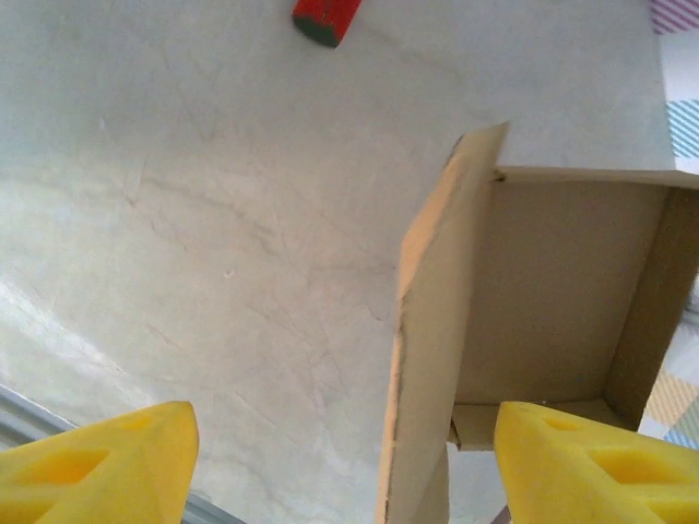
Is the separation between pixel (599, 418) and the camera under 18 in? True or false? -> true
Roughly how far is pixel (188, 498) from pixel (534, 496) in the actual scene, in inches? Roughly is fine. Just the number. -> 16
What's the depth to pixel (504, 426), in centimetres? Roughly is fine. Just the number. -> 9
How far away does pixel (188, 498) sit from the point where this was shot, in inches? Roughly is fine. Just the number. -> 15
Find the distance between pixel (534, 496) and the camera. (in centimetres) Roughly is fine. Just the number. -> 8
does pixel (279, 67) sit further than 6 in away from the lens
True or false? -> true
